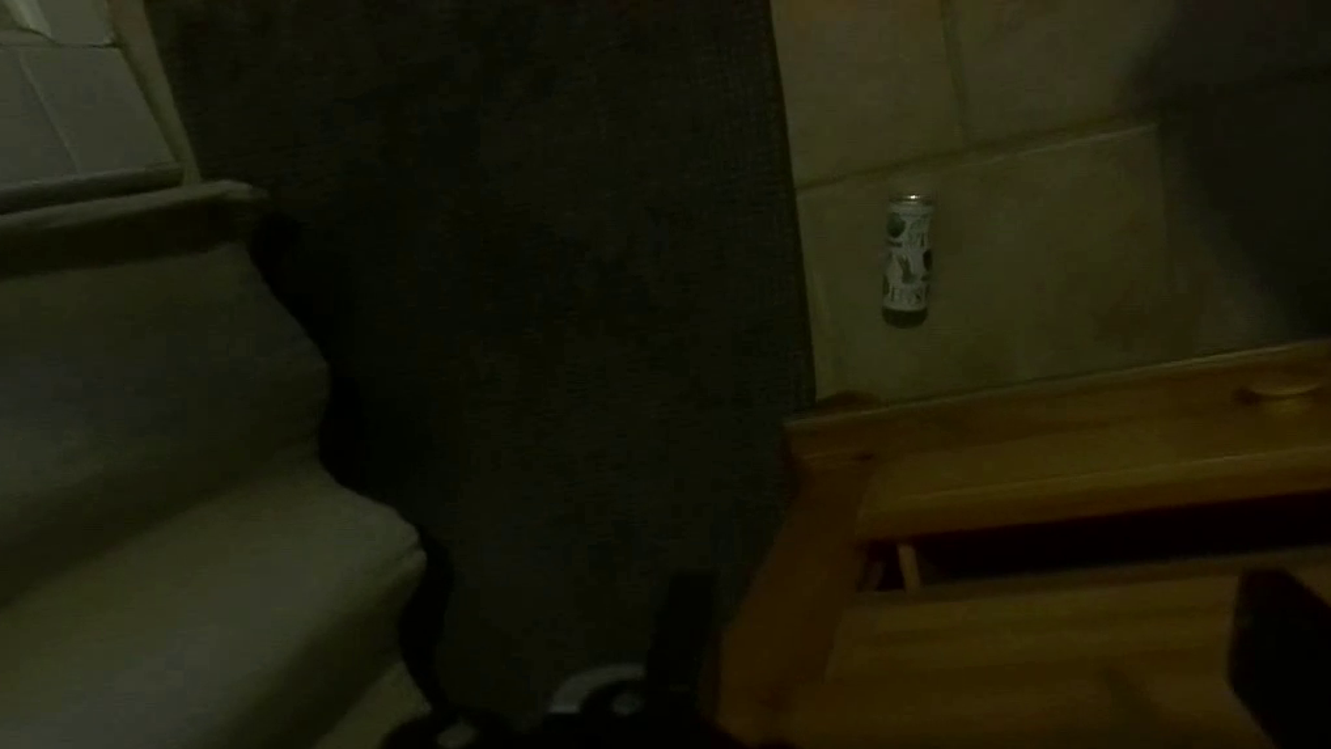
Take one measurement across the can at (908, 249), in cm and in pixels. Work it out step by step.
True size ≈ 10.9 cm
Opposite edges: (904, 325), (911, 193)
Size in pixels = √((911 - 904)² + (325 - 193)²) = 132 px
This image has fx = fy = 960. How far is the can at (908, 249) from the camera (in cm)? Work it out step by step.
Distance = focal length · true size / size in pixels = 960 · 10.9 / 132 = 79.3 cm
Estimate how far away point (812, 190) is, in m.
0.792
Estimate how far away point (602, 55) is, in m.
0.782
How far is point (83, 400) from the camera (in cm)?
72.9
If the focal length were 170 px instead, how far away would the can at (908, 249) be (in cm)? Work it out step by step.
Distance = focal length · true size / size in pixels = 170 · 10.9 / 132 = 14.0 cm
